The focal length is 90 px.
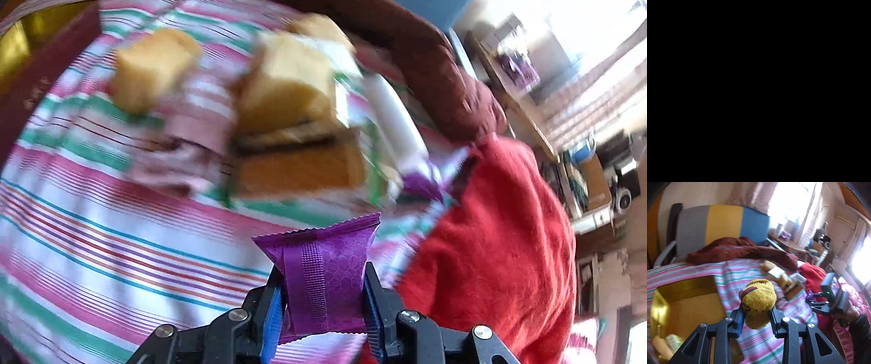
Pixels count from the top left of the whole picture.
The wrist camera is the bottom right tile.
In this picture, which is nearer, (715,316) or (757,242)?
(715,316)

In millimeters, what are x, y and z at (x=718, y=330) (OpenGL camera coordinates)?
(-33, -45, -60)

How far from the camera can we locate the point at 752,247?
19.57 inches

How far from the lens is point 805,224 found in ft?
3.938

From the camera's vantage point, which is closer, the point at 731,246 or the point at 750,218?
the point at 731,246

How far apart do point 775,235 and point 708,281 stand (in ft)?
4.123

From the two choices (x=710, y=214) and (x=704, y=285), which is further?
(x=710, y=214)

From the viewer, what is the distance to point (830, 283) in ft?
0.549

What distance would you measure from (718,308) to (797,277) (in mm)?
344

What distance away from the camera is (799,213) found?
1.177 m

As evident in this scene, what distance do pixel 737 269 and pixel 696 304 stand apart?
0.256 meters

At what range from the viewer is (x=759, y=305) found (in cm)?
9.5

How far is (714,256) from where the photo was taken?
364 mm

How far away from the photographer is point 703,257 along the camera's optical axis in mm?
333

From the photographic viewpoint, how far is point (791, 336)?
0.177 feet

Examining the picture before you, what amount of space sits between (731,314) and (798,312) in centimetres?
32.6

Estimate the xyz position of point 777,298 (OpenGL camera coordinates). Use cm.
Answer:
(7.7, -7.2, -31.2)
